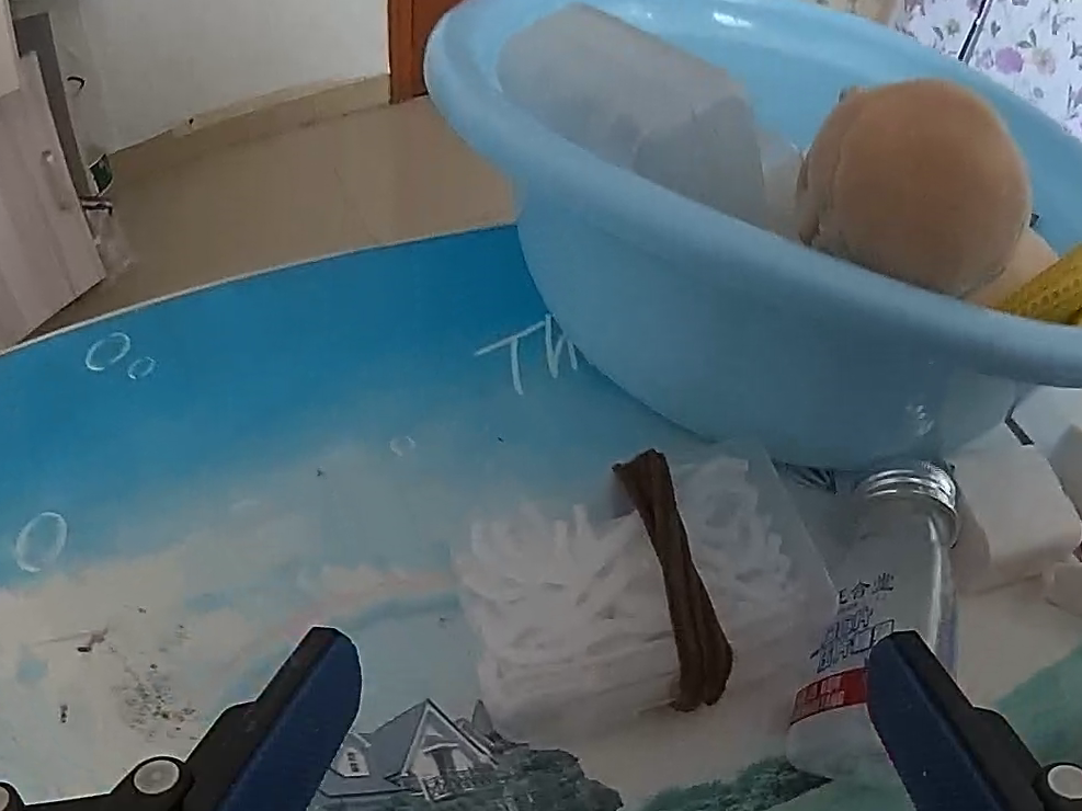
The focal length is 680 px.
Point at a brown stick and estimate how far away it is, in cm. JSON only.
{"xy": [706, 657], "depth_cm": 12.7}
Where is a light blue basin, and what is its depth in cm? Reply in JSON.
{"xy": [737, 330], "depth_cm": 14.1}
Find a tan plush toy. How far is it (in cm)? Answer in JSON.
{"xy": [913, 187], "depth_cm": 10.3}
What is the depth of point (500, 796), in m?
0.13
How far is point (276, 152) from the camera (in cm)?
125.4
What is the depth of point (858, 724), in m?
0.12
